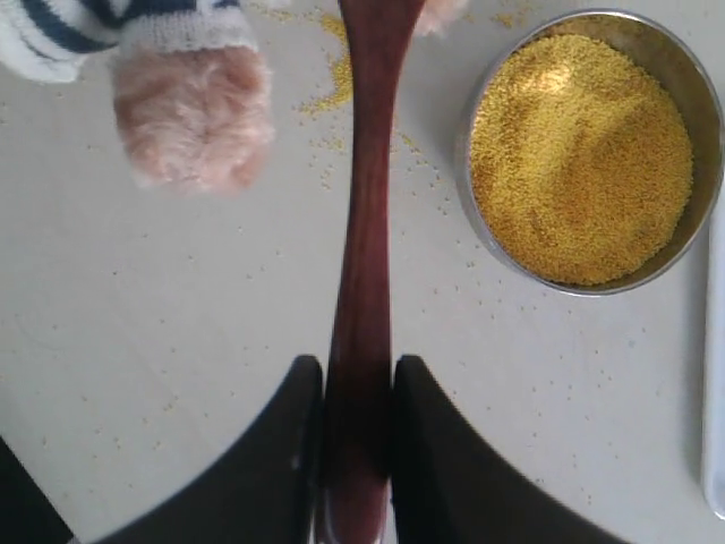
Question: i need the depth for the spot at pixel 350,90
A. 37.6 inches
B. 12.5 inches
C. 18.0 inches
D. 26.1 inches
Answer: B.

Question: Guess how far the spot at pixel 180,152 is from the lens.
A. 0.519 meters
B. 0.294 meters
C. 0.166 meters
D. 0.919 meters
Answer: C.

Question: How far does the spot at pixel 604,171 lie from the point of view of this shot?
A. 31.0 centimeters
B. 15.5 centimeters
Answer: A.

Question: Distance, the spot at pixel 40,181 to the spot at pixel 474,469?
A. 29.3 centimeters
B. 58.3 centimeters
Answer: A.

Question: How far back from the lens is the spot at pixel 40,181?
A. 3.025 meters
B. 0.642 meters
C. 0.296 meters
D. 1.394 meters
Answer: C.

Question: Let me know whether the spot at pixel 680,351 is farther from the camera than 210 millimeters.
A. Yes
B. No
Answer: A.

